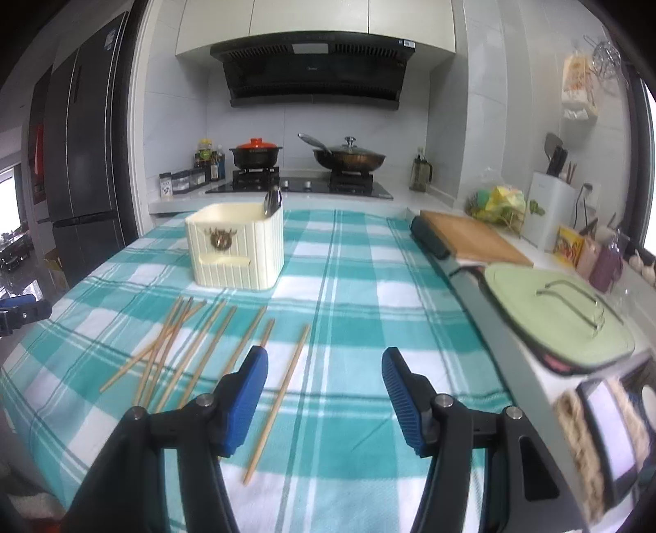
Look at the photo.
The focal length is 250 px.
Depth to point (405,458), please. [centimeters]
Approx. 18.4 cm.
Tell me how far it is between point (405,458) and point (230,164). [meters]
Approx. 1.496 m.
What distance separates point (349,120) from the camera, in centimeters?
Approx. 111.6 cm.
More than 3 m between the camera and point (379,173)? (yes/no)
No.
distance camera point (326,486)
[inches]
Approx. 6.4 in.
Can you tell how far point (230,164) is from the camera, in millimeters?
Approx. 1257 mm.
